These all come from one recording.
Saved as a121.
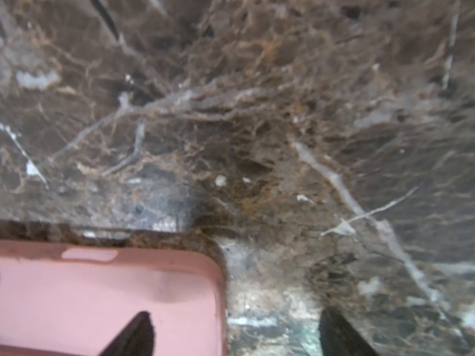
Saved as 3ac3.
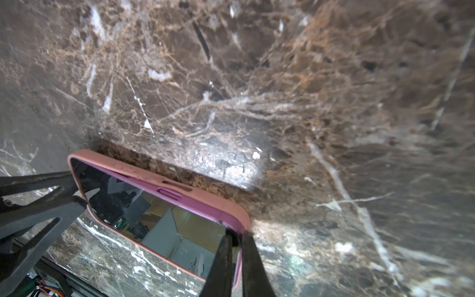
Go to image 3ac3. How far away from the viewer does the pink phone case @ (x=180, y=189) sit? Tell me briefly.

The pink phone case @ (x=180, y=189) sits 4.2 inches from the camera.

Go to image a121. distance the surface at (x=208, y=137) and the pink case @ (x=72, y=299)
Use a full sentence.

The surface at (x=208, y=137) and the pink case @ (x=72, y=299) are 3.9 inches apart.

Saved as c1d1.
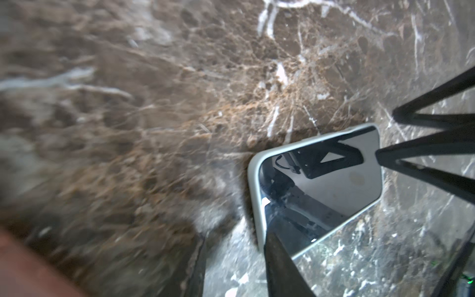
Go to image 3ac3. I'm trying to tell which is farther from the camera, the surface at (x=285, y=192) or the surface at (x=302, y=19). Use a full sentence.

Of the two, the surface at (x=285, y=192) and the surface at (x=302, y=19), the farther is the surface at (x=285, y=192).

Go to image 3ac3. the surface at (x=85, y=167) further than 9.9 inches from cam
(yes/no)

no

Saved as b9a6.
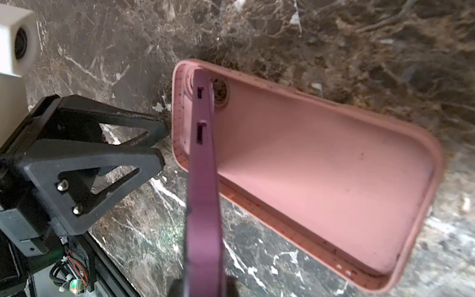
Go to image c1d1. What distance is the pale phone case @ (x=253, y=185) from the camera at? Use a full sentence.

The distance between the lens and the pale phone case @ (x=253, y=185) is 4.1 inches.

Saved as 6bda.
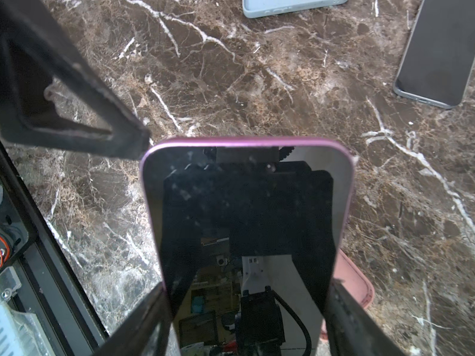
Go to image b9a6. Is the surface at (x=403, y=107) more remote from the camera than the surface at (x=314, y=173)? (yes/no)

no

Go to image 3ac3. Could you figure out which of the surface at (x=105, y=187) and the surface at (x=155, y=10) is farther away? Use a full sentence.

Of the two, the surface at (x=105, y=187) and the surface at (x=155, y=10), the farther is the surface at (x=105, y=187).

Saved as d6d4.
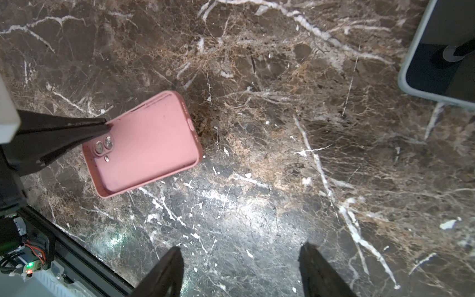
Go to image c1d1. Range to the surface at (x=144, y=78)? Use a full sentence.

The camera sees the surface at (x=144, y=78) at a depth of 3.4 inches.

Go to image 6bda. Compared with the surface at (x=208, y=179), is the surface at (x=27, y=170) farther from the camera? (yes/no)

yes

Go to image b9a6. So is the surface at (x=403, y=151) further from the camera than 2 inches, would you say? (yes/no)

yes

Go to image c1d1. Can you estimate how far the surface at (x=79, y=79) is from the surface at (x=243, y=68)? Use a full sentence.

As the crow flies, the surface at (x=243, y=68) to the surface at (x=79, y=79) is 3.4 inches.

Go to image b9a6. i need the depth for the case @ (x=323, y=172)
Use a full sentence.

Relative to the camera, the case @ (x=323, y=172) sits at a depth of 6.1 inches.

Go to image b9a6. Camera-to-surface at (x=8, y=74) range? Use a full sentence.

From where the picture was taken, the surface at (x=8, y=74) is about 6.0 inches away.

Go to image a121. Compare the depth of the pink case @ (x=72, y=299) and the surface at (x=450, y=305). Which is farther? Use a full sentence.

Of the pink case @ (x=72, y=299) and the surface at (x=450, y=305), the more remote from the camera is the pink case @ (x=72, y=299).

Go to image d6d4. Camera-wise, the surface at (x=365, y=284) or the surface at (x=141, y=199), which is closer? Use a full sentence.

Comparing the surface at (x=365, y=284) with the surface at (x=141, y=199), the nearer to the camera is the surface at (x=365, y=284).

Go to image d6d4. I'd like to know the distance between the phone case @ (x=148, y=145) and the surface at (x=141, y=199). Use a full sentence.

The real-world distance between the phone case @ (x=148, y=145) and the surface at (x=141, y=199) is approximately 4.1 inches.

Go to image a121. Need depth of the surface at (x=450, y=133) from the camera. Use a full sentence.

Measured from the camera, the surface at (x=450, y=133) is 2.8 inches away.

